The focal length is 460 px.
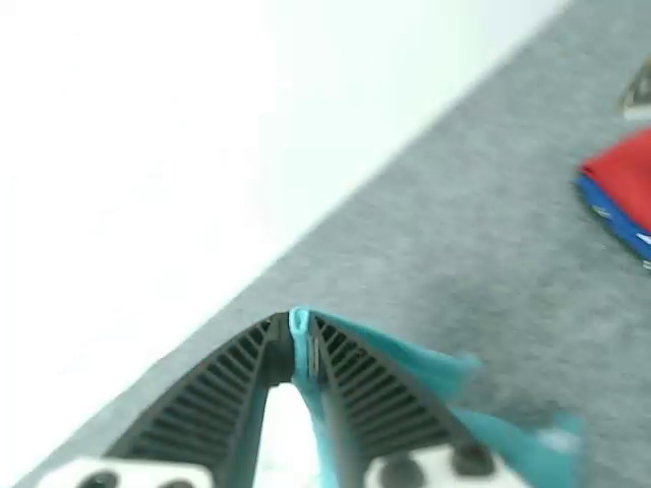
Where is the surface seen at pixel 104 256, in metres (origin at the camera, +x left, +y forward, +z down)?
(0.217, 0.457, 0.012)

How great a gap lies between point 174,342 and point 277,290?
13.8 cm

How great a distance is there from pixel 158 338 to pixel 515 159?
0.464 m

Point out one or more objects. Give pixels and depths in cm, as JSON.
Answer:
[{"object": "pale wall", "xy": [204, 122], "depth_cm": 43.9}]

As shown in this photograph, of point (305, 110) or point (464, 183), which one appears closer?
point (305, 110)

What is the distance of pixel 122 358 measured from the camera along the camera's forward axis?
52.7 cm

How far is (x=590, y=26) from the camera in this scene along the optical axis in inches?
24.17

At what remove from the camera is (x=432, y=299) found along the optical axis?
1.533 feet

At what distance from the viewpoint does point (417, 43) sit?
528 mm

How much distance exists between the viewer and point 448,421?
8.6 centimetres

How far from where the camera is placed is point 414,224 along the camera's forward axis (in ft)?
1.761

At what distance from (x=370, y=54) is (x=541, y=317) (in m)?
0.321

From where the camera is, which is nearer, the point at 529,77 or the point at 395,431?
the point at 395,431

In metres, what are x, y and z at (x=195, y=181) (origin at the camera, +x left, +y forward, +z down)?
(0.130, 0.470, -0.065)

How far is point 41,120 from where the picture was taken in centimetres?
37.4

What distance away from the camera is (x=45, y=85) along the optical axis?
1.177ft

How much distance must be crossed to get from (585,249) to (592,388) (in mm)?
134

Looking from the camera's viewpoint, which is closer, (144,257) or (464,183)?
(144,257)
